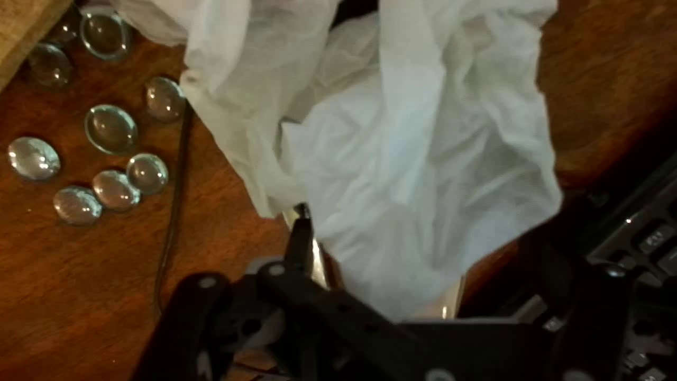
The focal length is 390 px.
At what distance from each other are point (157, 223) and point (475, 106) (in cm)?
15.1

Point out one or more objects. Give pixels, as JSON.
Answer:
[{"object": "crumpled white sheet", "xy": [402, 159]}]

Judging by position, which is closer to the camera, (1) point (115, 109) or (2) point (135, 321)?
(1) point (115, 109)

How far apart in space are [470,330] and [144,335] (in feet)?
0.61

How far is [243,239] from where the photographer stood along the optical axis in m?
0.19

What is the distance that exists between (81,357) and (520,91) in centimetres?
25.5

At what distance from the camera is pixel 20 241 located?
0.617ft

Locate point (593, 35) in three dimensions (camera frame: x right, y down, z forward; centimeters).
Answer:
(10.0, -6.2, 15.5)

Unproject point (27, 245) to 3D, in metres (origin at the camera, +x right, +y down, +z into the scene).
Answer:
(-0.152, 0.026, 0.189)

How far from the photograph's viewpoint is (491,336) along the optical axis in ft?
0.30

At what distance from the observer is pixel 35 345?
8.45 inches

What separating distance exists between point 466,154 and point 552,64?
81 millimetres

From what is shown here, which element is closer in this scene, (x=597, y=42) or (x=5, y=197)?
(x=597, y=42)

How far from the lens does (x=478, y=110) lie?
11.1cm

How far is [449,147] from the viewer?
0.11 metres

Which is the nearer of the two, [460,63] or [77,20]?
[460,63]

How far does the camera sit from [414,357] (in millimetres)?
74

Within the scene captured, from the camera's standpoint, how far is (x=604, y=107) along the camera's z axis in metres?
0.17
